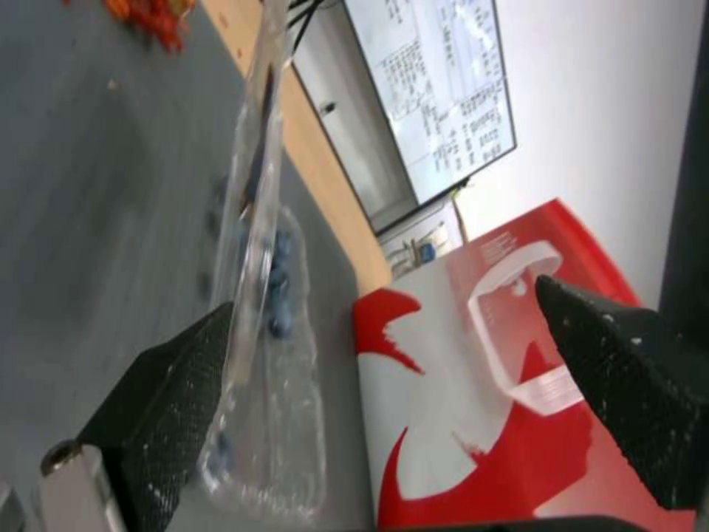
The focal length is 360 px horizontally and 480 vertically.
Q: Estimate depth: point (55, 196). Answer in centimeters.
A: Somewhere near 15.6 cm.
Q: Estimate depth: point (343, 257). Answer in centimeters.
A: Somewhere near 54.3 cm.
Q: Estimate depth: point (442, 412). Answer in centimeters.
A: Somewhere near 36.3 cm.
